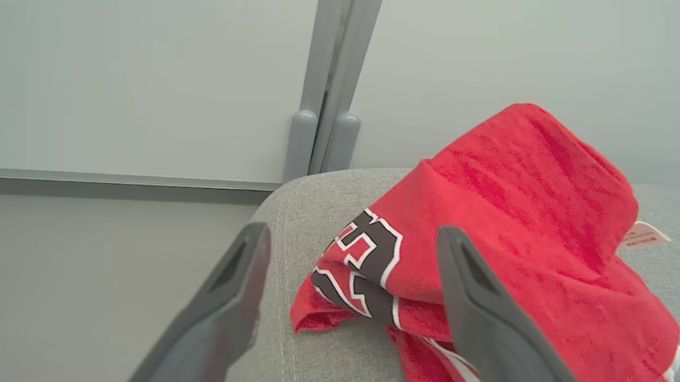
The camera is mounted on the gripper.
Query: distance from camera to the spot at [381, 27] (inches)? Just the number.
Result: 22.2
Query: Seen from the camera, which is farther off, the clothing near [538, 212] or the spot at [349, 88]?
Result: spot at [349, 88]
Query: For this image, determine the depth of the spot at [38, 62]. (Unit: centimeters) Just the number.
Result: 51.5
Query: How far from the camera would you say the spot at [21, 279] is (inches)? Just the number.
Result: 22.9
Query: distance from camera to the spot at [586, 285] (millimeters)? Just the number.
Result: 204
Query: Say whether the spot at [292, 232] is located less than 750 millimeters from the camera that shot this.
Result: yep
